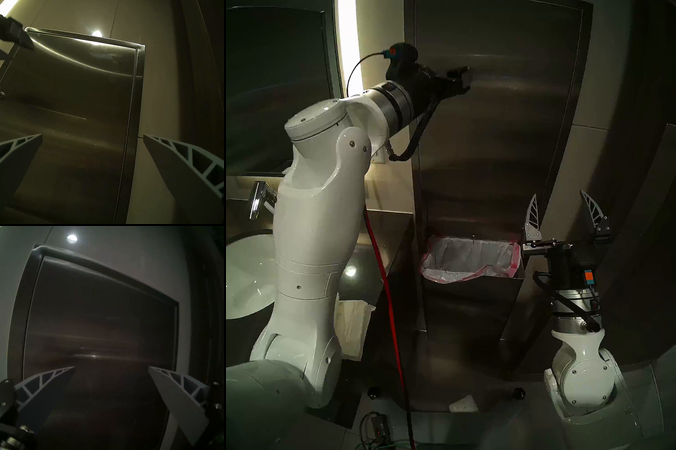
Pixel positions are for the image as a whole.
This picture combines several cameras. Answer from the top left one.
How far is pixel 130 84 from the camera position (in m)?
0.44

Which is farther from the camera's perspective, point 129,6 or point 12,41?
point 129,6

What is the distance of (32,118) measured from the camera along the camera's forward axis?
1.213 ft

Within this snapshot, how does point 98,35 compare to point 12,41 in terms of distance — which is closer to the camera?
point 12,41

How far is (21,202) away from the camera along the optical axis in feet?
1.00

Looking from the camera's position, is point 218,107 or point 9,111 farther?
point 9,111

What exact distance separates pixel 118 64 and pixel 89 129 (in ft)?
0.71

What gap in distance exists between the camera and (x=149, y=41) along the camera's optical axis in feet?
1.67

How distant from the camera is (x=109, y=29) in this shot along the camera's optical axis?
0.51 meters

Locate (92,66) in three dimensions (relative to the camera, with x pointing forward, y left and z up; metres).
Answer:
(0.442, 0.055, 0.135)

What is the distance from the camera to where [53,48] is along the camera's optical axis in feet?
1.48

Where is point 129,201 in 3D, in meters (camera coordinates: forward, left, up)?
(0.339, -0.040, -0.198)

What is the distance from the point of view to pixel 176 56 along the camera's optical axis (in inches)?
19.61

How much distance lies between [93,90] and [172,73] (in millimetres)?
251

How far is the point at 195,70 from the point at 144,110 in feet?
0.65

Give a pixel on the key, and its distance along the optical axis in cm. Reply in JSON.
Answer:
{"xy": [0, 94], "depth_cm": 37.9}

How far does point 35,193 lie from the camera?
1.041 feet

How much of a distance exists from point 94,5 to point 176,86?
0.44m
